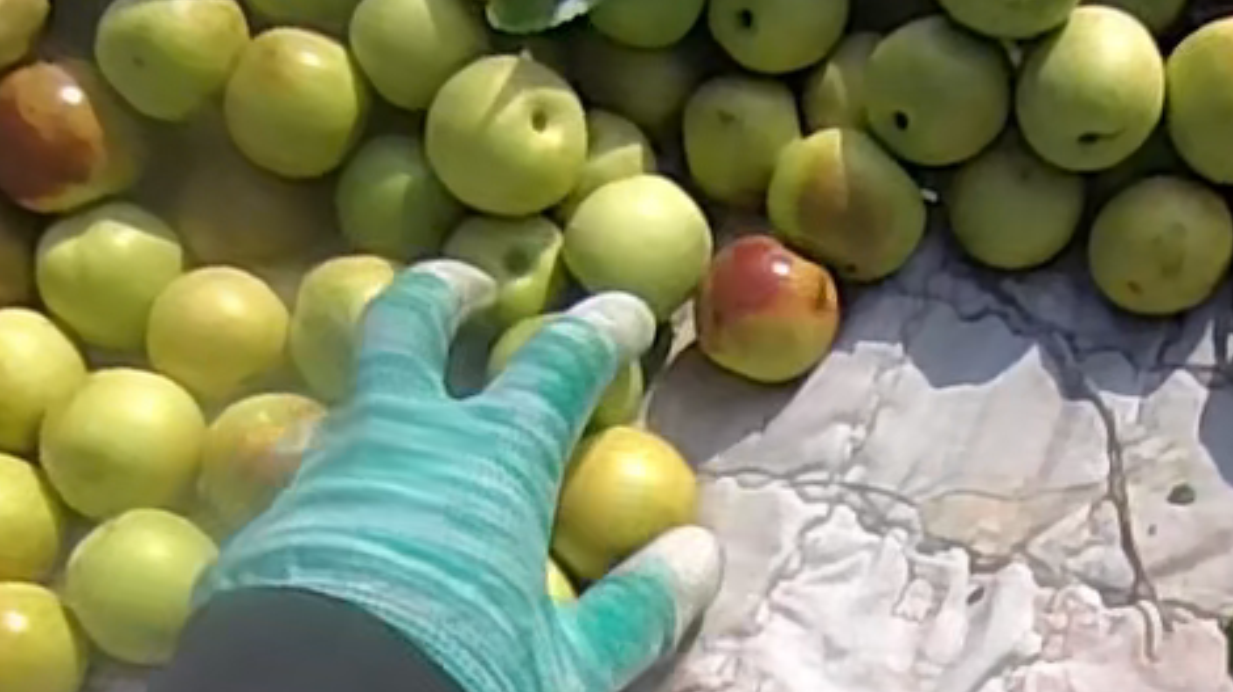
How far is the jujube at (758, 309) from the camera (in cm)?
41.2
